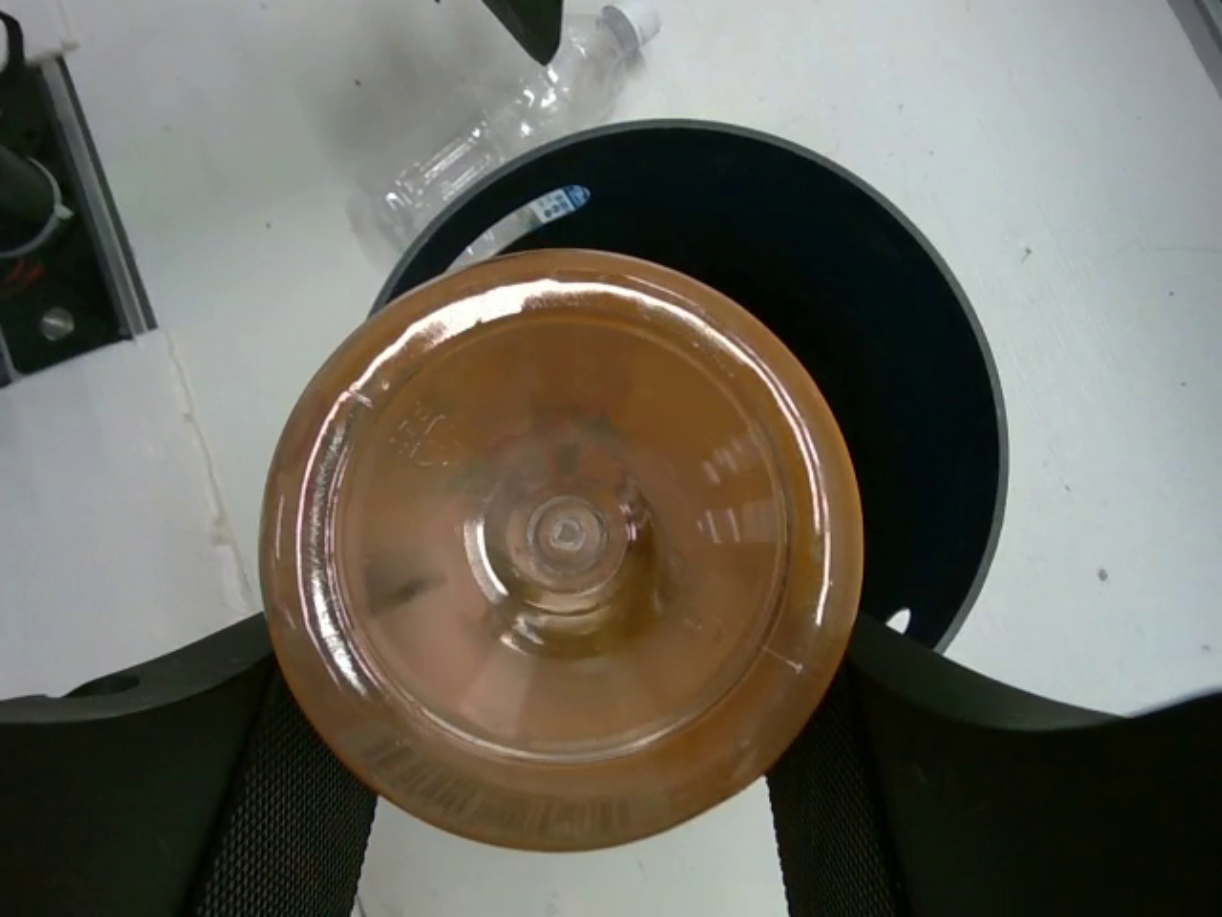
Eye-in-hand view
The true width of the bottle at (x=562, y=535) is 6.6 cm.
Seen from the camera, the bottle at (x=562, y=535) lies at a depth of 9.2 cm.
